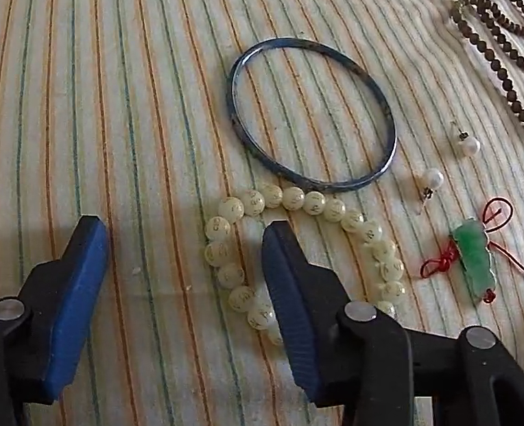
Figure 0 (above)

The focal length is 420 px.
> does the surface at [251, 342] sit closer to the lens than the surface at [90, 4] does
Yes.
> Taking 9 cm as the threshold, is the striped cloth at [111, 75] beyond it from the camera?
Yes.
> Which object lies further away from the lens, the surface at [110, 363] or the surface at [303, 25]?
My answer is the surface at [303, 25].
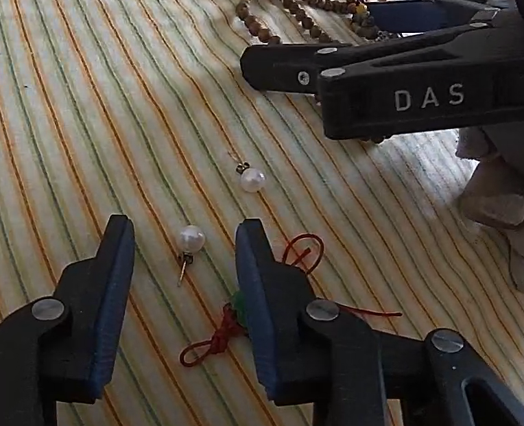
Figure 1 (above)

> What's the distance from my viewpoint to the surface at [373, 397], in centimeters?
The depth is 6.2 cm.
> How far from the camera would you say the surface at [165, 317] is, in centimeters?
The depth is 11.9 cm.
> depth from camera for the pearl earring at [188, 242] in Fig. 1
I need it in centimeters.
I'd say 12.9 cm.
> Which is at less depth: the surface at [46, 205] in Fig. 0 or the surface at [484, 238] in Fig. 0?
Pretty sure it's the surface at [46, 205] in Fig. 0.
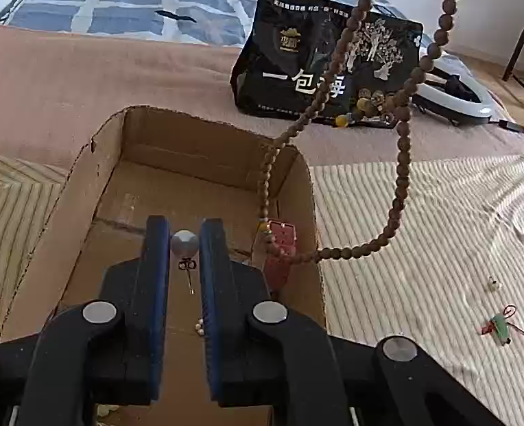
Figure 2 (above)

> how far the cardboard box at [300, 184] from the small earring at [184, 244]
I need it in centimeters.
approx 23.1 cm
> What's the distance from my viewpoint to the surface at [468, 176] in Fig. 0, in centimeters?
Looks like 16.9 cm.
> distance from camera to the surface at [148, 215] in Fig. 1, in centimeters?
Estimated at 13.1 cm.
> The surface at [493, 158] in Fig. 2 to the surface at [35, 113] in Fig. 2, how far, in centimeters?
It comes to 62.3 cm.
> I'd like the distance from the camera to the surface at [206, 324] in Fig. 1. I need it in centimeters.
The depth is 12.3 cm.
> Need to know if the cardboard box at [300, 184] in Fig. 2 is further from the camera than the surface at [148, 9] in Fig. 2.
No.
